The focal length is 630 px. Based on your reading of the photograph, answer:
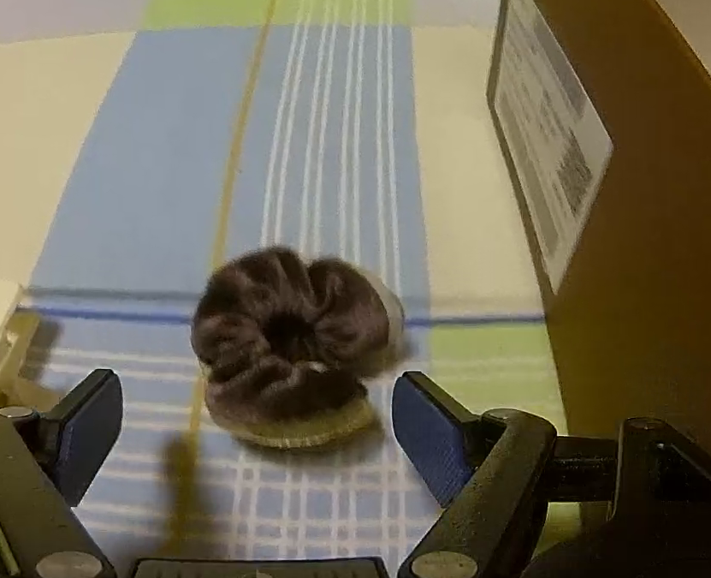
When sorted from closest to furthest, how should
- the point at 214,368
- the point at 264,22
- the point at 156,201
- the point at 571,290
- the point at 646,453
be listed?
the point at 646,453, the point at 214,368, the point at 571,290, the point at 156,201, the point at 264,22

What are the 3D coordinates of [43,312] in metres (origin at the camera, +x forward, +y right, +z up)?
(0.210, -0.111, -0.010)

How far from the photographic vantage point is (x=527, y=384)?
20.5cm

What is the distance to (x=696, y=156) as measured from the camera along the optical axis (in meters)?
0.114

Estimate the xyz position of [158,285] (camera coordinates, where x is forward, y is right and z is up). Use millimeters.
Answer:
(219, -69, 1)

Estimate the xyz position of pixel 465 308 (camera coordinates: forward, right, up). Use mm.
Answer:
(219, 38, -7)

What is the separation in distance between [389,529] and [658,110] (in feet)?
0.429

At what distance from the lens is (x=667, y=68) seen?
0.121 m

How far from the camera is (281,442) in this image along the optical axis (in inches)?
6.50

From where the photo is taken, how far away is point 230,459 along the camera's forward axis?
0.186 meters

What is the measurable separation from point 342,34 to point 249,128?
83 millimetres

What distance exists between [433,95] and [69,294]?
0.178 m

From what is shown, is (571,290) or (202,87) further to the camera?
(202,87)

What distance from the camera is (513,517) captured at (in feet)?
0.238

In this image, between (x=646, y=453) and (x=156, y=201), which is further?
(x=156, y=201)

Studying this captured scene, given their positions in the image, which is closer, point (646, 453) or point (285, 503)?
point (646, 453)

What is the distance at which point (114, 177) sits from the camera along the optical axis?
24.7 centimetres

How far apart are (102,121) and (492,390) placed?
20.1 centimetres

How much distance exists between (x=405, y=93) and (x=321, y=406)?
167 mm

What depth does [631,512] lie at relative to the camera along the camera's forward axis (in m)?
0.070

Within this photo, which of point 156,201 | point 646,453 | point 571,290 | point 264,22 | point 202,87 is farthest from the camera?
point 264,22

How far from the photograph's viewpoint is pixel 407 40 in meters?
0.303

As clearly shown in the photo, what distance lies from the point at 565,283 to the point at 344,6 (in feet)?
0.677
